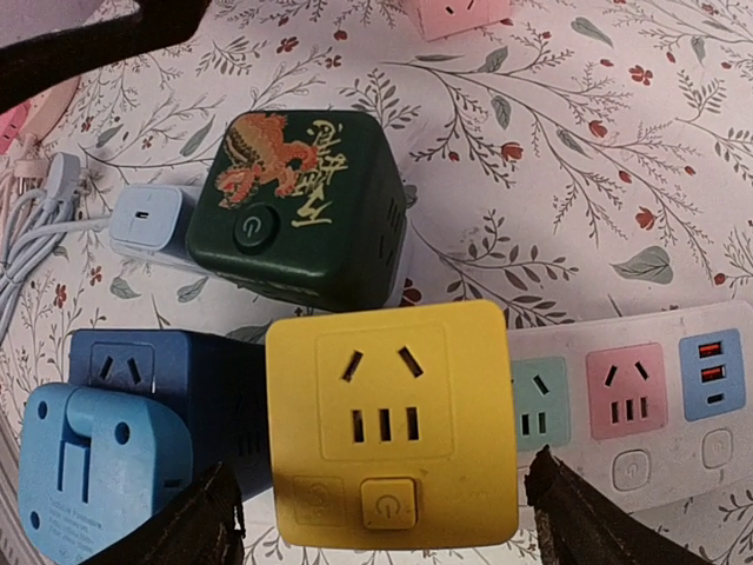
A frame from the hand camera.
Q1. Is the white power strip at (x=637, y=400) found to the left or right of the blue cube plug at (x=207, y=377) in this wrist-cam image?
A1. Right

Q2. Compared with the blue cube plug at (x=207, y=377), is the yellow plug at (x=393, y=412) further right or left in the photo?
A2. Right

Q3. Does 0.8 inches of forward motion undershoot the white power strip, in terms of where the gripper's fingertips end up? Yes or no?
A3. Yes

